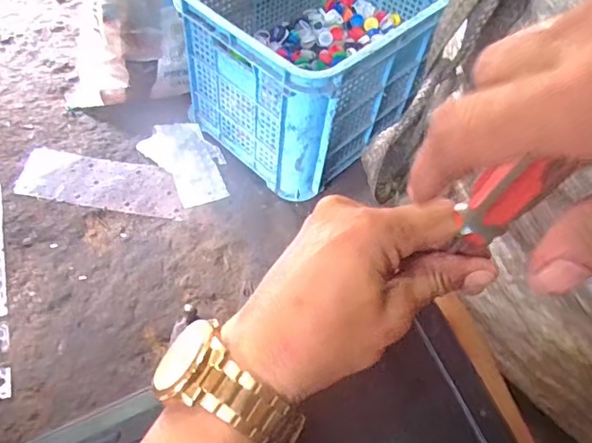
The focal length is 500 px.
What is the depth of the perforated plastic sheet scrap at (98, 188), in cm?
96.6
